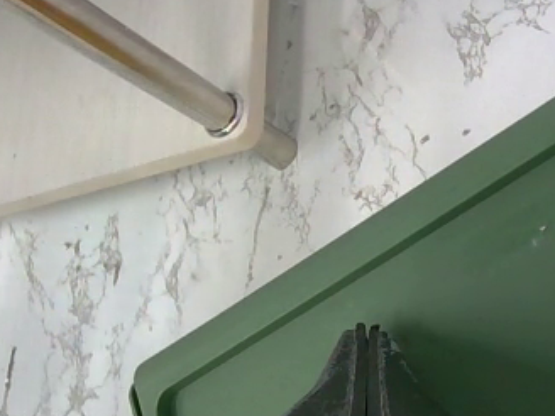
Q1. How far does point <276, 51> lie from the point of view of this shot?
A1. About 51.4 centimeters.

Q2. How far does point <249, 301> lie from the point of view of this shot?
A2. About 17.4 centimeters.

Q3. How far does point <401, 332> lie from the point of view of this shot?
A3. About 14.9 centimeters.

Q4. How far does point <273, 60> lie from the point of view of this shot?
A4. About 51.3 centimeters.

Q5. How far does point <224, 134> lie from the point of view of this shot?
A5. About 42.2 centimeters.

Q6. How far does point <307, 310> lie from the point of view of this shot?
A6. About 16.6 centimeters.

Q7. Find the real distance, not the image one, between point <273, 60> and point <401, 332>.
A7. About 39.1 centimeters.

